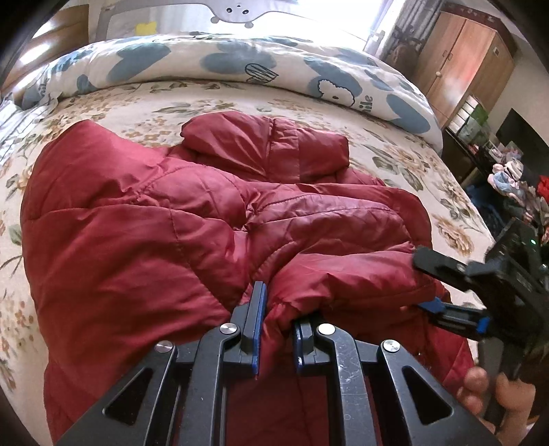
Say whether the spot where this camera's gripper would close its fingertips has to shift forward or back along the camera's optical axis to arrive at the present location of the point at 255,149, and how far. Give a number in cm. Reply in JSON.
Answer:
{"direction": "forward", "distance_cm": 10.3}

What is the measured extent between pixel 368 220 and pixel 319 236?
45mm

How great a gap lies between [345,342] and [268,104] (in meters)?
0.499

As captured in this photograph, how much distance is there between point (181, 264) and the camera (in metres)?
0.118

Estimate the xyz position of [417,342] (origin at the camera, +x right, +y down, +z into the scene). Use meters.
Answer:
(0.125, 0.100, 0.139)

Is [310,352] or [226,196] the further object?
[226,196]

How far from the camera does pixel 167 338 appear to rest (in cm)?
9.6

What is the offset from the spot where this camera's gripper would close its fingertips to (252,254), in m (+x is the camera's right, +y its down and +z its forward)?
(-0.014, -0.019, 0.002)

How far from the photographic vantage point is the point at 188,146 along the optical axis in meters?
0.219

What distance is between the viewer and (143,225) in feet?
0.374

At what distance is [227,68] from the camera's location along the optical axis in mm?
484

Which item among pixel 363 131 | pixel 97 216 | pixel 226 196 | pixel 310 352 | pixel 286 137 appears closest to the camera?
pixel 310 352

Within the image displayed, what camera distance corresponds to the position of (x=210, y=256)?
12.3 centimetres

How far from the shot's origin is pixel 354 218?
15.1cm

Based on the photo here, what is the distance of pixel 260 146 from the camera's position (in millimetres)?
239

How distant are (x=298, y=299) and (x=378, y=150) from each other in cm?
47.0

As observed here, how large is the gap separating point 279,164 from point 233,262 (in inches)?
6.06

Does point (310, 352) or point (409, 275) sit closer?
point (310, 352)

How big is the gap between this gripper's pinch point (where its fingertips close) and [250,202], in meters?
0.071

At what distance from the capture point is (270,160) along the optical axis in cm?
24.2

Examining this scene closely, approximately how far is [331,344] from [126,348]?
0.368ft

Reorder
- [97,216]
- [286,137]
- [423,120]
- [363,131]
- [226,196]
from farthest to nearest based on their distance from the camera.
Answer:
[423,120] > [363,131] > [286,137] > [226,196] > [97,216]

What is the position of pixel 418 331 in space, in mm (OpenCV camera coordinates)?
(123, 88, 139)

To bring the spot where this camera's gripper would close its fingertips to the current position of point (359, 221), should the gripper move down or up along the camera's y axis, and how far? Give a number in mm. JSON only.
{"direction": "up", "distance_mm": 40}

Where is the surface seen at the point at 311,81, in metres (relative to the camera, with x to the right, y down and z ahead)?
(0.112, -0.463, 0.557)

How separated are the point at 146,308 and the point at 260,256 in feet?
0.249
